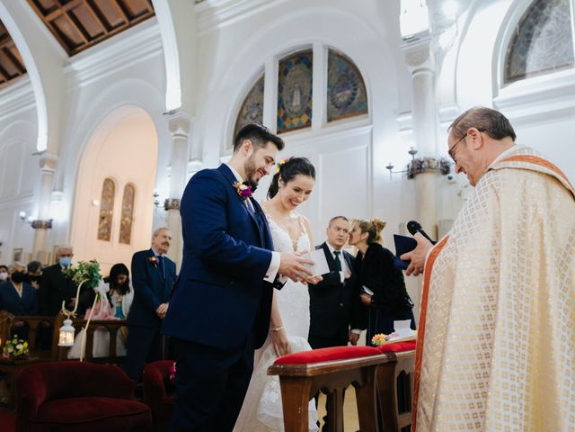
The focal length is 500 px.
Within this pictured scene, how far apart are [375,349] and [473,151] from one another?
88cm

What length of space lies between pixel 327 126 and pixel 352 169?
1021 mm

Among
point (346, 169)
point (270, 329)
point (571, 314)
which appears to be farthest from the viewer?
point (346, 169)

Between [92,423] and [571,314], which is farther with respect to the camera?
[92,423]

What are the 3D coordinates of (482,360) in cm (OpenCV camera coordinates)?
(61, 45, 156)

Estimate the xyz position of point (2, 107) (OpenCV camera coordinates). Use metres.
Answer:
(-8.70, -3.30, 15.28)

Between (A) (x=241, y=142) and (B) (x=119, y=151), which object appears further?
(B) (x=119, y=151)

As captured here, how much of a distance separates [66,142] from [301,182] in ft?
38.4

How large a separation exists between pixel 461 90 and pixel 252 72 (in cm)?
424

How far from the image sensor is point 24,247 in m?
13.3

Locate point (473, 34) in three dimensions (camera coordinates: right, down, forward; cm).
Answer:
(261, -254, 704)

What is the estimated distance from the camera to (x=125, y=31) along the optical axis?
11.7 meters

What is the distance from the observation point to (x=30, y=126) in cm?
1439

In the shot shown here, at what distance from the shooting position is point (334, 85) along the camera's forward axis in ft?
28.4

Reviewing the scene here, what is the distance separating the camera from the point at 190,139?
33.8 ft

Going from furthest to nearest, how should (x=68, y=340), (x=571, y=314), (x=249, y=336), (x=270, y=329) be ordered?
(x=68, y=340), (x=270, y=329), (x=249, y=336), (x=571, y=314)

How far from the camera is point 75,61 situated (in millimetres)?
12797

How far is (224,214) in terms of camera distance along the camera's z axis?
6.83 feet

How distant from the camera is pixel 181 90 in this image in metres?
10.1

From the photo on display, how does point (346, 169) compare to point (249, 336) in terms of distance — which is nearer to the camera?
point (249, 336)

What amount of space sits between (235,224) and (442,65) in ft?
19.5

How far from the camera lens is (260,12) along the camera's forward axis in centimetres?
966

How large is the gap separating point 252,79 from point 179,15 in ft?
6.74
